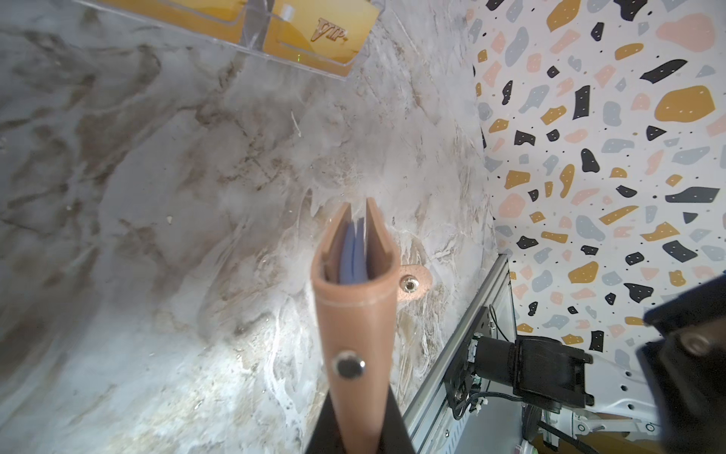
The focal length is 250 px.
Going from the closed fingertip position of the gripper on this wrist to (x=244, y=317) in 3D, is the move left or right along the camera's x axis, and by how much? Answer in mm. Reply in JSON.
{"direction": "left", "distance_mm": 72}

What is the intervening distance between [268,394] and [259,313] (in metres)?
0.05

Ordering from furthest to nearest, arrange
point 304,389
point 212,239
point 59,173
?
point 304,389 > point 212,239 > point 59,173

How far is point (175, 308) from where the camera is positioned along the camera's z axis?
0.13 metres

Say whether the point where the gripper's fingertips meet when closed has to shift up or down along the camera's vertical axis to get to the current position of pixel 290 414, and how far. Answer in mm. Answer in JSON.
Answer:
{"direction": "down", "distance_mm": 68}

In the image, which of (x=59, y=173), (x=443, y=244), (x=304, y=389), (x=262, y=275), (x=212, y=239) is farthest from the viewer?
(x=443, y=244)

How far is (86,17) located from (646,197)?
2.570 feet

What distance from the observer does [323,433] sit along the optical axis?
0.07 m

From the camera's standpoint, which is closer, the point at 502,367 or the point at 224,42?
the point at 224,42

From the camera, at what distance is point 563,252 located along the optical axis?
0.60 meters

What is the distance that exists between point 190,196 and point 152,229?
0.078 ft

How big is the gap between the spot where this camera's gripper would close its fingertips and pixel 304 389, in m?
0.12

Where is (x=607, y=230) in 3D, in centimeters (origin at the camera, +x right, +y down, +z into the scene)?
(53.3, -1.1, 54.6)

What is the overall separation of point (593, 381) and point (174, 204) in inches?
19.81

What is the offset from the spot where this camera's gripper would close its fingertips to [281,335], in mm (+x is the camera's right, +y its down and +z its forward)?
(-54, 15, 84)

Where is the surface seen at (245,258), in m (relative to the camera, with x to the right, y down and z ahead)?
(-0.072, 0.014, 0.162)

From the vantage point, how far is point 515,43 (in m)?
0.53

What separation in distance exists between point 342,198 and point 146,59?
14.4 centimetres

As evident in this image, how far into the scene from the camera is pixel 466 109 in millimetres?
466

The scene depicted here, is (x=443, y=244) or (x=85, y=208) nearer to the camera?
(x=85, y=208)

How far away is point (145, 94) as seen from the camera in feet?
0.42

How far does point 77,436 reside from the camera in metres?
0.11

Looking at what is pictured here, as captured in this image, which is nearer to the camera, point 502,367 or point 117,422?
point 117,422

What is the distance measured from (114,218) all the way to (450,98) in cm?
44.1

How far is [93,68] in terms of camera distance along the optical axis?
11.4 centimetres

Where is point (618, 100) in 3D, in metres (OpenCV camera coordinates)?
(0.487, -0.240, 0.478)

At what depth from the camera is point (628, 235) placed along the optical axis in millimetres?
528
